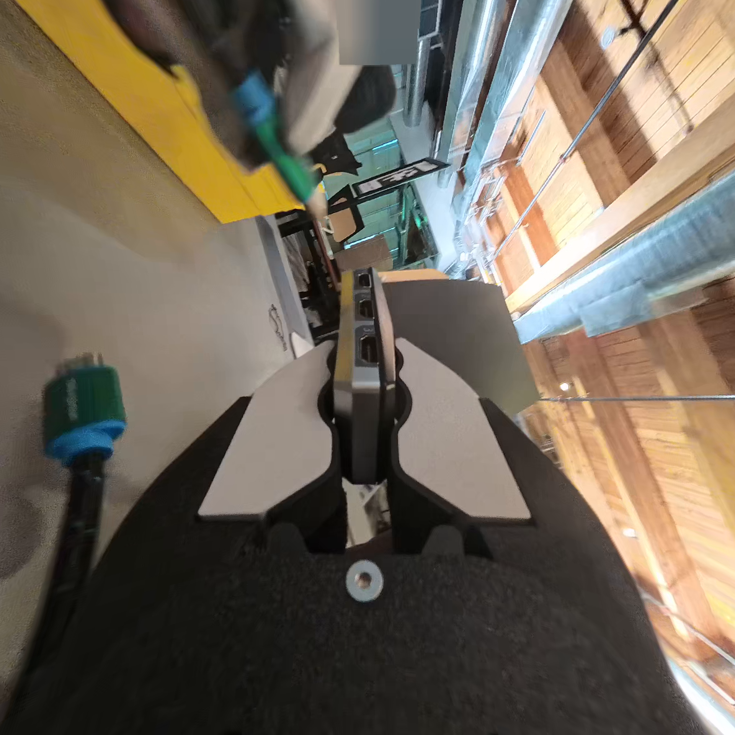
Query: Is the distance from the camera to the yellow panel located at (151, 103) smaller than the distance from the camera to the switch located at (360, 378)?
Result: No.
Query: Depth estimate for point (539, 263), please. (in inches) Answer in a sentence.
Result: Point (539, 263) has a depth from the camera of 160 inches.
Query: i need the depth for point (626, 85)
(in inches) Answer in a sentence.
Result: Relative to the camera, point (626, 85) sits at a depth of 101 inches.
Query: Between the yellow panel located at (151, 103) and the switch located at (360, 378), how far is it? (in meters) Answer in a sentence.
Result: Taking depth into account, the switch located at (360, 378) and the yellow panel located at (151, 103) are 0.30 meters apart.
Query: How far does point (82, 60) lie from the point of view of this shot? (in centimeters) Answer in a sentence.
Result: The depth of point (82, 60) is 20 centimeters.
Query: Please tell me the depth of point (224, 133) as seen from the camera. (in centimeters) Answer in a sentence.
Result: Looking through the camera, point (224, 133) is about 10 centimeters away.
